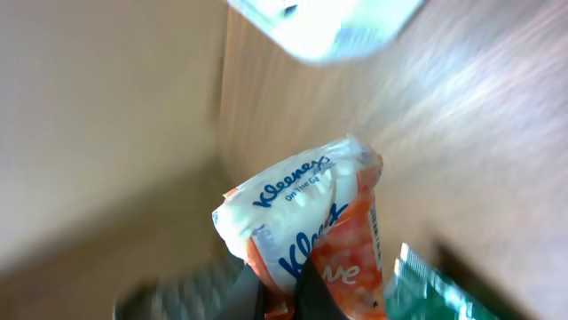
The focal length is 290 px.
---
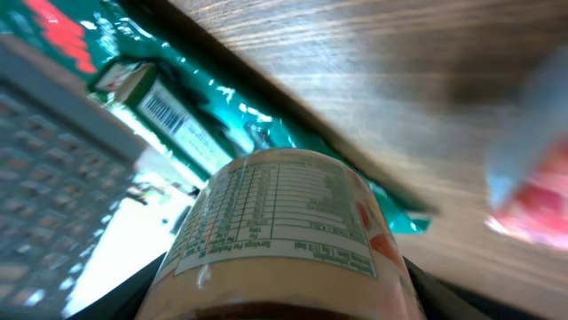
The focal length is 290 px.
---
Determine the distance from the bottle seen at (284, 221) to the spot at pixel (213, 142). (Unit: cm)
about 12 cm
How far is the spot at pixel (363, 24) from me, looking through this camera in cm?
about 8 cm
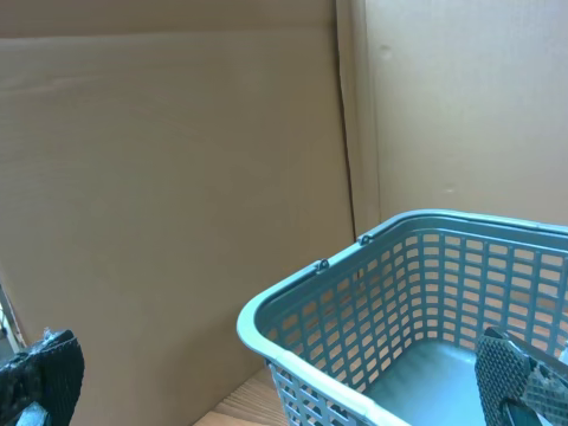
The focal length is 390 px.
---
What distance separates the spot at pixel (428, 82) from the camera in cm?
about 81 cm
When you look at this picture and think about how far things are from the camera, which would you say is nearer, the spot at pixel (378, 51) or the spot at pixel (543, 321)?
the spot at pixel (543, 321)
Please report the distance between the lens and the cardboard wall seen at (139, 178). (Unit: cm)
about 54 cm
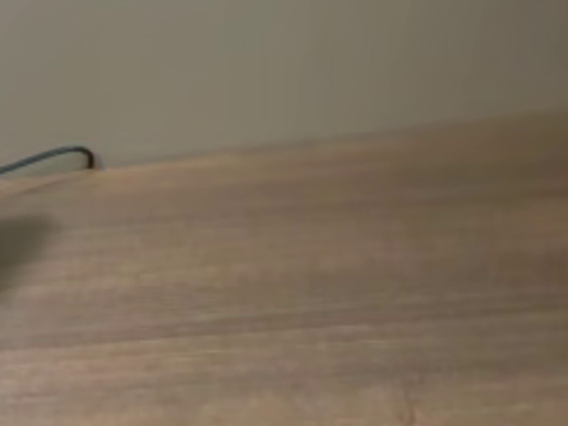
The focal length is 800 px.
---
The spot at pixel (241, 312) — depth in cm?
about 44 cm
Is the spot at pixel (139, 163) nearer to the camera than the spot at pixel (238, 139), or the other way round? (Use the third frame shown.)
the spot at pixel (139, 163)
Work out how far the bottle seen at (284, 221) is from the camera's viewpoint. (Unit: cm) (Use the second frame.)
about 7 cm
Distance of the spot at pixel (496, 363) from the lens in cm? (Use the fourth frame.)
about 39 cm
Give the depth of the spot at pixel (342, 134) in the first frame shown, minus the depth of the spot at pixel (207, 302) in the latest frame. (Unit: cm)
-20 cm
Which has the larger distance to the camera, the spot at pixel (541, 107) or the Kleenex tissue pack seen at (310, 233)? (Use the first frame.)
the spot at pixel (541, 107)
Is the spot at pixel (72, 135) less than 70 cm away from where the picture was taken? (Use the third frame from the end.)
yes
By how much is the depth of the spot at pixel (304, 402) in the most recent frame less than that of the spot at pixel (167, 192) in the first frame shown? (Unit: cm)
51 cm
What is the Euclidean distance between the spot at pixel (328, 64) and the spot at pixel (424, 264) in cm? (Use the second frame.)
about 22 cm
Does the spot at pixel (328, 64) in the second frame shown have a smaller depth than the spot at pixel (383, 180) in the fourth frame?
yes
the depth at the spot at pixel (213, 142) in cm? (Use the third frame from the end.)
about 18 cm
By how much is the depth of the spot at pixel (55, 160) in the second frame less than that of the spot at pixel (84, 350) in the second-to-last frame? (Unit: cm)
15 cm
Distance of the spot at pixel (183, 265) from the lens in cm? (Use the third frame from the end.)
about 6 cm
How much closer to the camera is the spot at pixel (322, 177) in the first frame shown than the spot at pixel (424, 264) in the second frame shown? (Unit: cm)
16 cm
